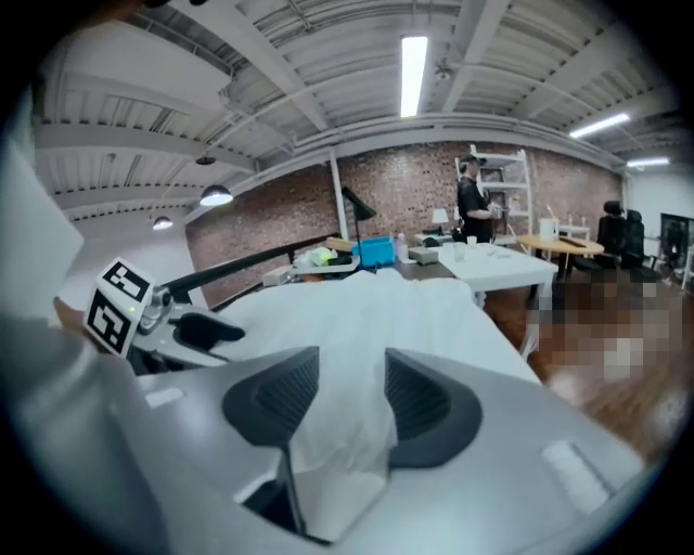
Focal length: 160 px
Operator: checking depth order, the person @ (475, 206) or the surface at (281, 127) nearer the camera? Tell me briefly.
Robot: Looks like the person @ (475, 206).
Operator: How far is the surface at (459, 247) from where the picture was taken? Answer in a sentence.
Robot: That's 0.86m.
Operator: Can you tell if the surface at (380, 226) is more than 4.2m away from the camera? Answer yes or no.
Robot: No.
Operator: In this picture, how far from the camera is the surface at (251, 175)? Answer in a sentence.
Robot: That's 3.15m.
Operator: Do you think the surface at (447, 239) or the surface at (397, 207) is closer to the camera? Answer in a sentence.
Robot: The surface at (447, 239) is in front.
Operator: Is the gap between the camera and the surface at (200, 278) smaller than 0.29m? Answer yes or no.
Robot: No.
